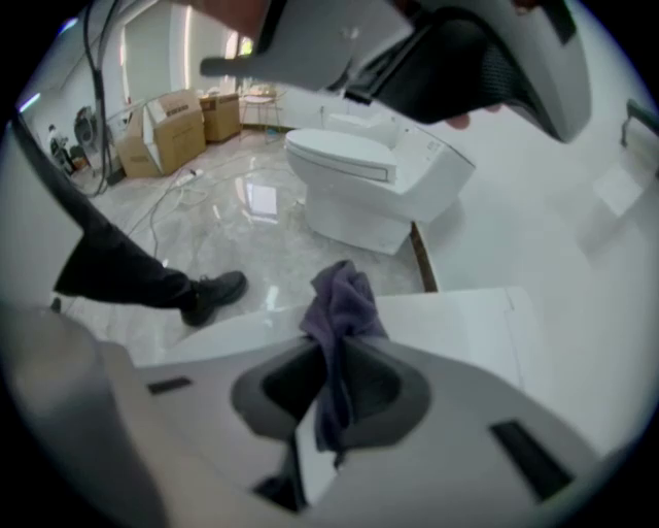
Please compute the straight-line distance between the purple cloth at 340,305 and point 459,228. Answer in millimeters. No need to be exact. 805 mm.
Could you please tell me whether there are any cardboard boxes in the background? Yes, there are.
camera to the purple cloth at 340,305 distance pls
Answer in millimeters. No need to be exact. 109 mm.
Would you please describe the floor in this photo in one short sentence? The floor is shiny and pale grey, with a marble-like look.
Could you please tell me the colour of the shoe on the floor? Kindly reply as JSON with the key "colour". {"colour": "black"}
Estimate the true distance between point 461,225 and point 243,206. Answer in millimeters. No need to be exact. 1177 mm.
